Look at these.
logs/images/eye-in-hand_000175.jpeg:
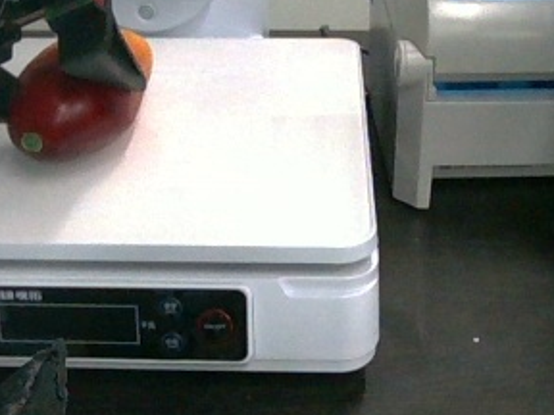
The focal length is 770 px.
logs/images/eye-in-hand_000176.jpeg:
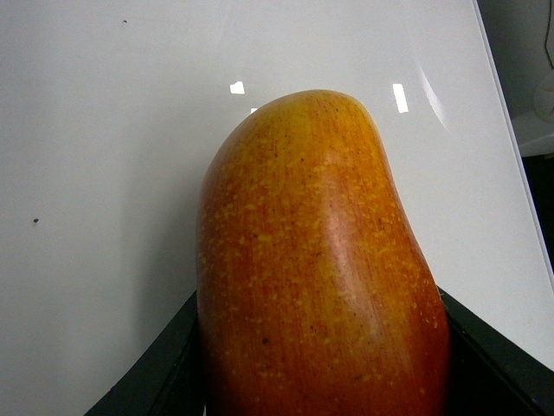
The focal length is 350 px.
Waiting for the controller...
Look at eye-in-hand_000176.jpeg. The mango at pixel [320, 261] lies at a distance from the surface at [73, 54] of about 108 mm.
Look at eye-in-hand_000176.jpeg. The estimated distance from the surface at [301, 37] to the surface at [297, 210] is 111 mm.
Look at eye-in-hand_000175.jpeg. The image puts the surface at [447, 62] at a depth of 488 mm.
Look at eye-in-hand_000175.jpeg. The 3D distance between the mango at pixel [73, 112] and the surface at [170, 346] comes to 119 mm.
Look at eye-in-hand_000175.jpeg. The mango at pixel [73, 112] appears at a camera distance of 363 mm.
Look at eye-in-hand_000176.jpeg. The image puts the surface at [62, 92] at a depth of 110 mm.
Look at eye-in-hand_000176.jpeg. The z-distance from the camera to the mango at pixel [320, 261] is 62 mm.
